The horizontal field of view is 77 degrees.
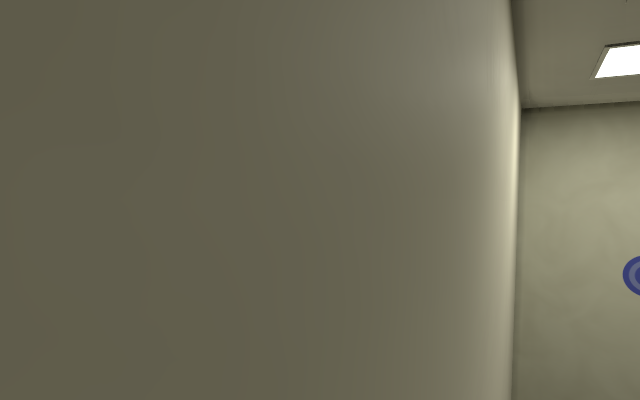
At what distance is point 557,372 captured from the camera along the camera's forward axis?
329.8cm

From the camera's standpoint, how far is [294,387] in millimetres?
188

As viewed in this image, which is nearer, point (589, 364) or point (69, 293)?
point (69, 293)

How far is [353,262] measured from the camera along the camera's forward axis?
24.7 centimetres

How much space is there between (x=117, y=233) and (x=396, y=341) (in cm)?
28.0

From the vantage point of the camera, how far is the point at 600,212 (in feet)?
10.387

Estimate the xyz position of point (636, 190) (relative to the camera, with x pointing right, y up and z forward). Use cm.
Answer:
(242.4, 7.3, 306.0)

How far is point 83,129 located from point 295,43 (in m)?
0.109

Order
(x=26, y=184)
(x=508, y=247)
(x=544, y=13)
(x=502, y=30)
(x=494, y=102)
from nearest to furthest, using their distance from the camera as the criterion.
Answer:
1. (x=26, y=184)
2. (x=494, y=102)
3. (x=502, y=30)
4. (x=544, y=13)
5. (x=508, y=247)

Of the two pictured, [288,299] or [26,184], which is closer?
[26,184]

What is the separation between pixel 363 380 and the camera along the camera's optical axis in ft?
0.881

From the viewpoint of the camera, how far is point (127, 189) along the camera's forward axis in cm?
10.7

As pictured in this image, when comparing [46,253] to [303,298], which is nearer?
[46,253]

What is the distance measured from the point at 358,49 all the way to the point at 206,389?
19.9cm

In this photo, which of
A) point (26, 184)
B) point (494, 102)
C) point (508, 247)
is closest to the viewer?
point (26, 184)

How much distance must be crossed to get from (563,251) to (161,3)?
3800mm

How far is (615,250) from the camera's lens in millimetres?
3120

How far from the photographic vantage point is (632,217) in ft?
10.076

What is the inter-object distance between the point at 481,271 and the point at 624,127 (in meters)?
3.031

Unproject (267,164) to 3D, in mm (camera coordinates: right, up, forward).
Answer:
(-21, 14, 163)

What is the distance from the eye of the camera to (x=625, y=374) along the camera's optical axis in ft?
10.129

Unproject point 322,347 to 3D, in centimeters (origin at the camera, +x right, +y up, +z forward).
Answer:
(0.1, -7.9, 21.3)

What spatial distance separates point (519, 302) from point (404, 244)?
3.593m
